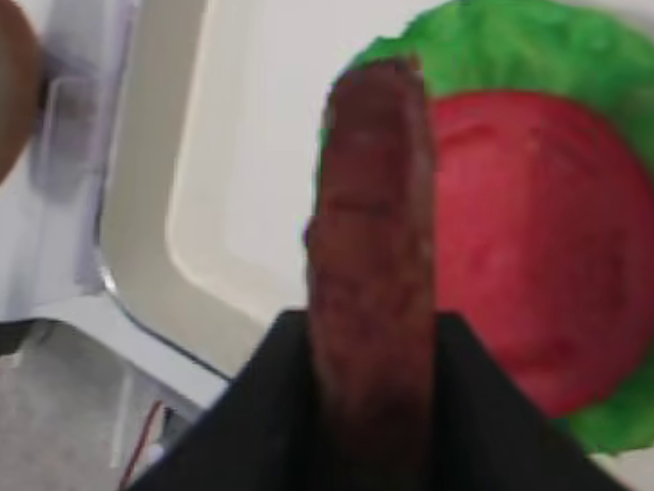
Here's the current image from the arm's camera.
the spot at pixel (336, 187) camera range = 9.6 centimeters.
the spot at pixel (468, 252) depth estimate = 22.4 centimeters.
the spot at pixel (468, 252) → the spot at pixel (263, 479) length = 15.2 centimeters.
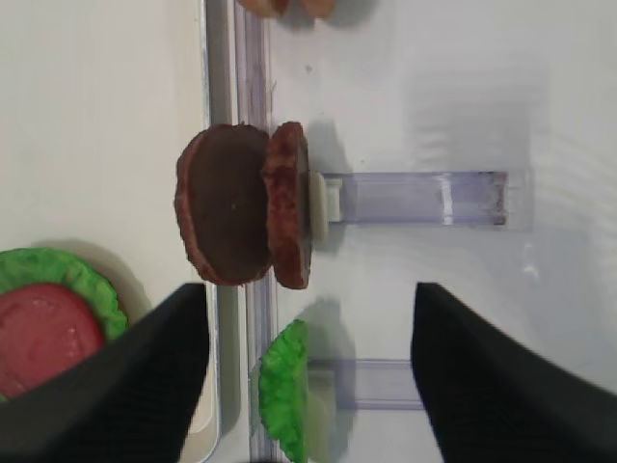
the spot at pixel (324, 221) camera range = 26.3 centimeters.
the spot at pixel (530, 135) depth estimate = 29.5 centimeters.
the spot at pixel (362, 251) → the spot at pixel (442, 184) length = 6.7 centimeters.
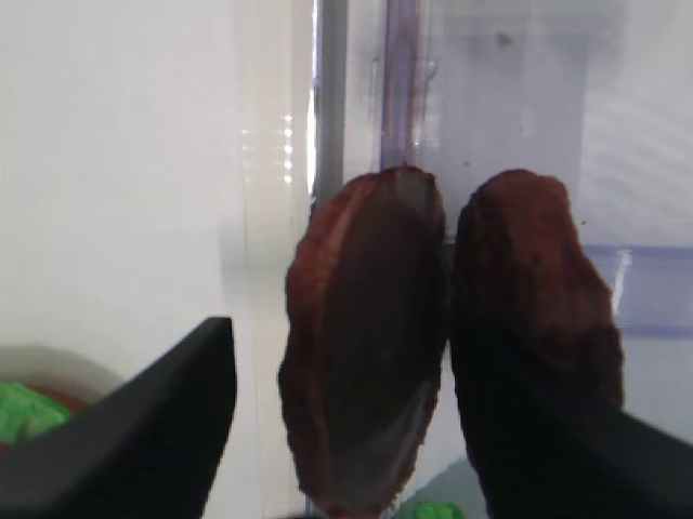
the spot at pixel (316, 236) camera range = 11.5 centimeters.
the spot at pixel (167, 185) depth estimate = 18.4 centimeters.
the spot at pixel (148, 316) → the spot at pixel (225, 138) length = 7.2 centimeters.
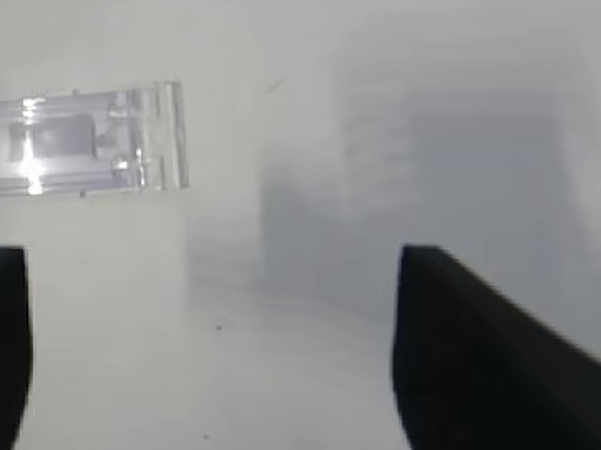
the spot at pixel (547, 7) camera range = 29.3 centimeters.
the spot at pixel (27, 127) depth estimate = 28.1 centimeters.
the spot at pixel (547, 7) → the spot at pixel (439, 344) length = 21.9 centimeters.
